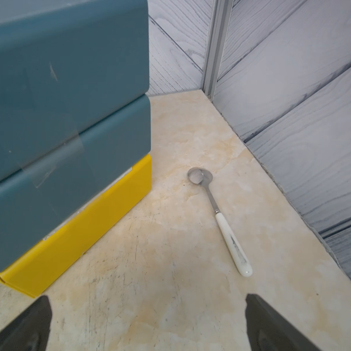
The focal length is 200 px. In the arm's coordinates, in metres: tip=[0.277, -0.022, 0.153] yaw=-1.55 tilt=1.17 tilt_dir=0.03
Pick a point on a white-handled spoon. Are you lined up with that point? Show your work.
White-handled spoon: pixel (220, 218)
Where the gripper would land if lowered straight down: (162, 331)
Error right in the picture ≈ 0.084 m
Error up in the picture ≈ 0.119 m
Picture right, in the arm's axes = (cos(yaw), sin(yaw)) = (cos(-1.55), sin(-1.55)) = (0.021, -1.000)
Picture up, in the arm's axes = (-sin(yaw), cos(yaw)) = (1.000, 0.021)
Move = error right × picture right + error up × picture up = 0.084 × (0.021, -1.000) + 0.119 × (1.000, 0.021) = (0.121, -0.082) m
Goal = tip + move = (0.277, -0.022) + (0.121, -0.082) = (0.398, -0.104) m
Distance to move = √(0.121² + (-0.082)²) = 0.146 m
Lined up (within 0.02 m)? 0.146 ≥ 0.02, so no
